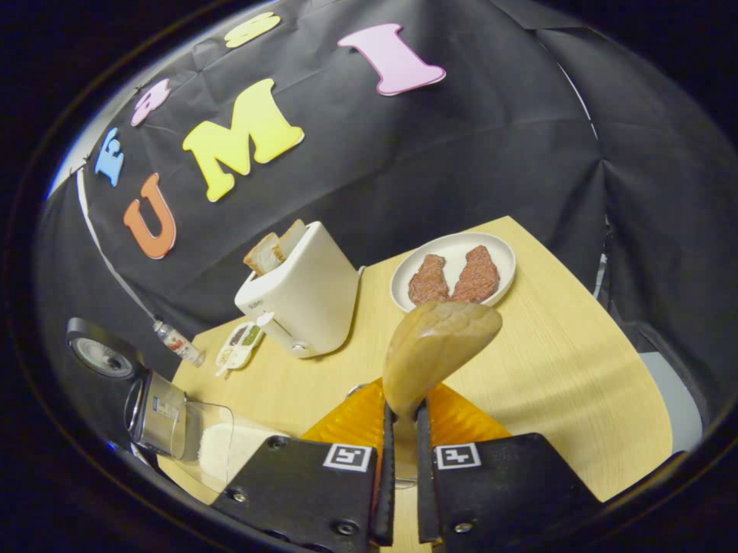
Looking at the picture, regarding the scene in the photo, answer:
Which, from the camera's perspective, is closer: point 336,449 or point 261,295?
point 336,449

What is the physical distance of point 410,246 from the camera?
681 millimetres

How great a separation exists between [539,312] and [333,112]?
65.1 centimetres

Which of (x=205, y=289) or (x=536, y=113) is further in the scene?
(x=205, y=289)

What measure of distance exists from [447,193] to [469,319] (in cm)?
59.8

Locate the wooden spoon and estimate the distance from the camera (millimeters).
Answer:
(435, 350), 75 millimeters

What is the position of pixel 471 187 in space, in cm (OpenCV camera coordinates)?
(25.9, -26.4, 56.6)

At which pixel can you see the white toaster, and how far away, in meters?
(301, 296), 0.350 meters

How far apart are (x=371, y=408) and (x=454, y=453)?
53 millimetres

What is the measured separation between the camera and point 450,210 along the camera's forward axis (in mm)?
611

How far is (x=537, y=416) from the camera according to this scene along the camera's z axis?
0.516ft

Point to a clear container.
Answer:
(201,445)

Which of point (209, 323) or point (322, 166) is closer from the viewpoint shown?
point (322, 166)

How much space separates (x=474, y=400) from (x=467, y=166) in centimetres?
58.6

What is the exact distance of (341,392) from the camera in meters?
0.317

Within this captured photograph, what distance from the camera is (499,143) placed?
1.580ft

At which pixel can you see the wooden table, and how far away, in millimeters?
(559, 369), 183 millimeters

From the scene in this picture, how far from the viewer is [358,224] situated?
0.657 metres

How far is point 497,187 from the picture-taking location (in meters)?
0.552

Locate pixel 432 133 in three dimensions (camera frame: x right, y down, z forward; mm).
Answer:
(143, -404, 501)

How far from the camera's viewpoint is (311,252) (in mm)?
395
